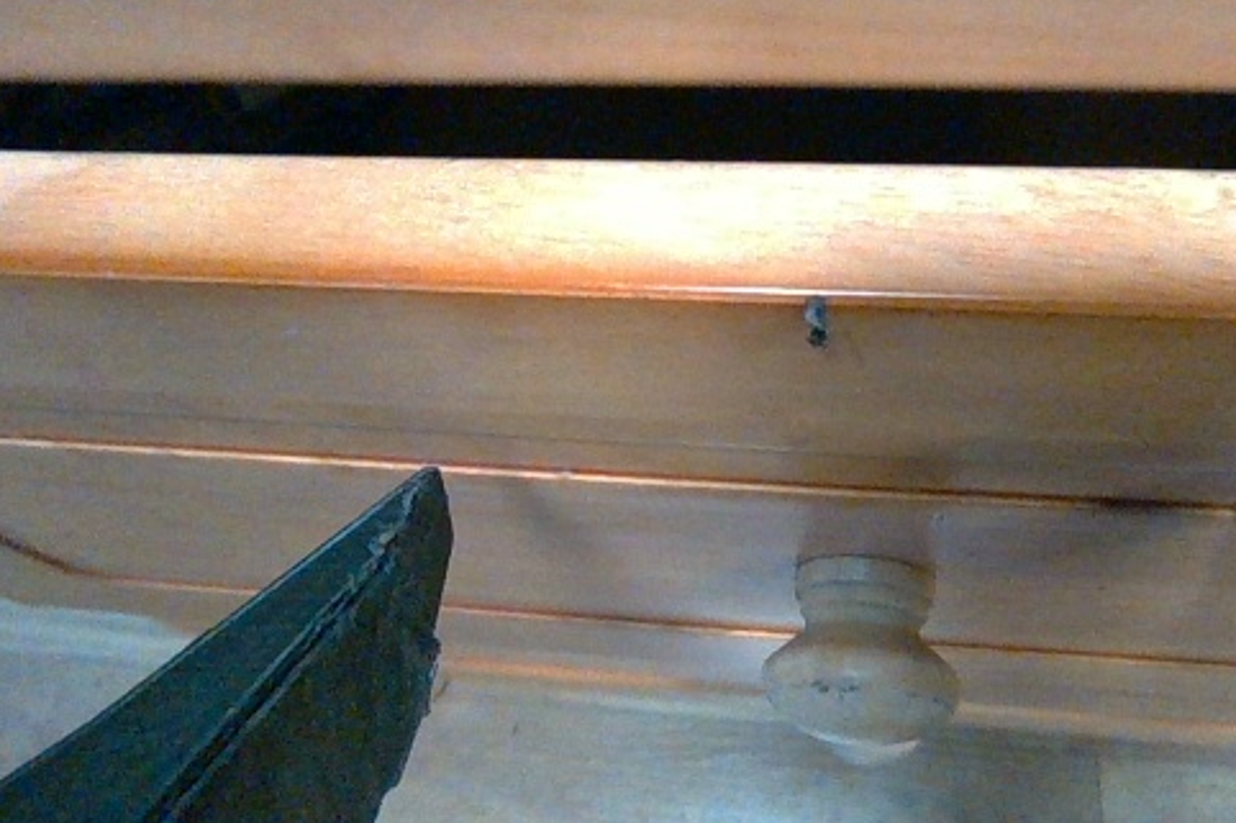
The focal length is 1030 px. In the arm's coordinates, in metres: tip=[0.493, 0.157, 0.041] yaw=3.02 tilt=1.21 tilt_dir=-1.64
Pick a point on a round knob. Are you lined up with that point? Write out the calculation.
Round knob: pixel (855, 680)
Where the gripper would land if lowered straight down: (842, 492)
Error right in the image ≈ -0.001 m
Error up in the image ≈ -0.010 m
Image right, in the arm's axes = (cos(yaw), sin(yaw)) = (cos(3.02), sin(3.02)) = (-0.993, 0.121)
Image up, in the arm's axes = (-sin(yaw), cos(yaw)) = (-0.121, -0.993)
Move = error right × image right + error up × image up = -0.001 × (-0.993, 0.121) + (-0.010) × (-0.121, -0.993) = (0.002, 0.010) m
Target = tip + move = (0.493, 0.157) + (0.002, 0.010) = (0.495, 0.167) m
Distance to move = √(0.002² + 0.010²) = 0.010 m
Lined up (within 0.02 m)? 0.010 < 0.02, so yes
